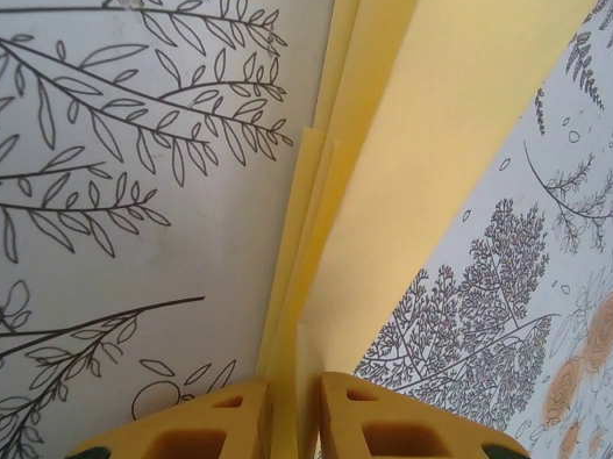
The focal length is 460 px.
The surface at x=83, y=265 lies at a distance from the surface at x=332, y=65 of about 0.057m.
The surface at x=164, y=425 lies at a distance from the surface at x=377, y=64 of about 0.069m.
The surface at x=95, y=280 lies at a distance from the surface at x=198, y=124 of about 0.030m.
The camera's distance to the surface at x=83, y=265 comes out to 0.067m.
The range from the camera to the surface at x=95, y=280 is 0.069m.
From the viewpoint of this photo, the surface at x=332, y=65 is 0.088m away.
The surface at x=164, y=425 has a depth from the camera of 0.070m.
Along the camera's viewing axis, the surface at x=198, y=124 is 0.074m out.
